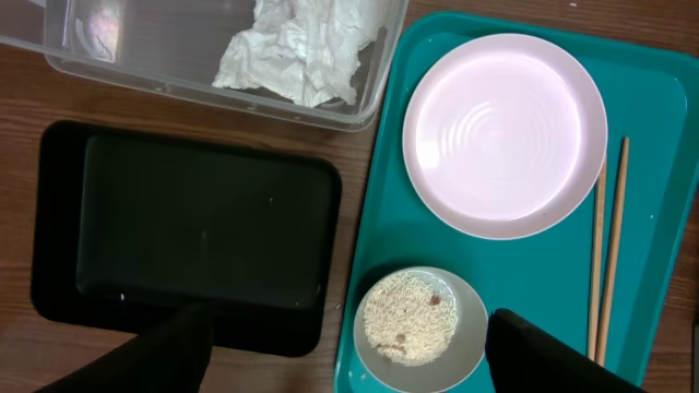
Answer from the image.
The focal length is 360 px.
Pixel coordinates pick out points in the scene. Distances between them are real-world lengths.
line length the point at column 296, row 246 to the point at column 613, row 345: 34.0 centimetres
the point at column 296, row 246 camera depth: 35.4 centimetres
Euclidean the point at column 348, row 72–the point at column 419, row 161: 10.4 centimetres
the point at column 348, row 72 depth (from camera): 30.5 centimetres
the point at column 98, row 35 / the point at column 617, row 346 distance: 60.1 centimetres
